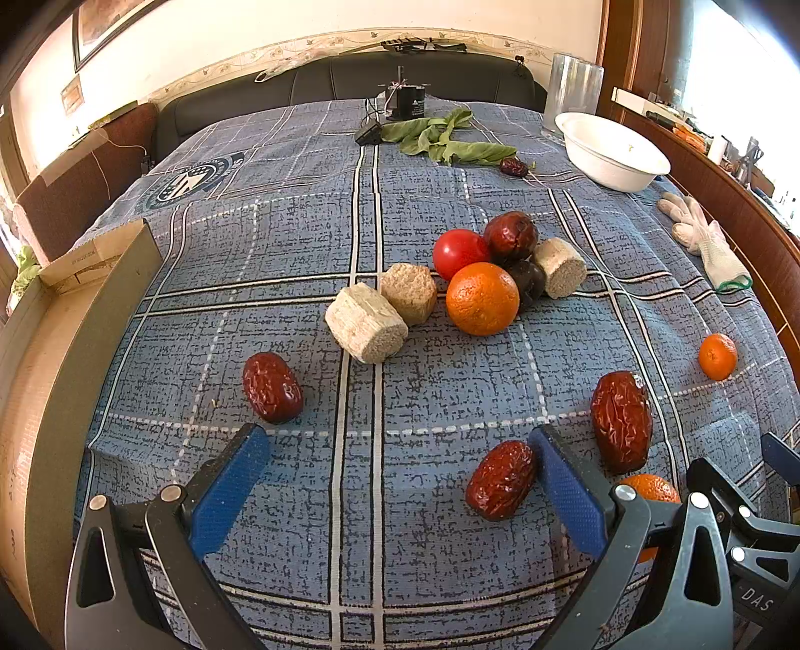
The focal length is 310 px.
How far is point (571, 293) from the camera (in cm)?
15.8
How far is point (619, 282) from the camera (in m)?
0.165
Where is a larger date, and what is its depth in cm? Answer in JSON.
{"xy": [622, 420], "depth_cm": 9.5}
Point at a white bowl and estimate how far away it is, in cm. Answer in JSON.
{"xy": [611, 150], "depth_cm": 27.3}
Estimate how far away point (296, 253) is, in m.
0.178
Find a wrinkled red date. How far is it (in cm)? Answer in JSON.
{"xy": [502, 478], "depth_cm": 8.7}
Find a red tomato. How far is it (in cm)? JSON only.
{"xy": [458, 253], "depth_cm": 14.0}
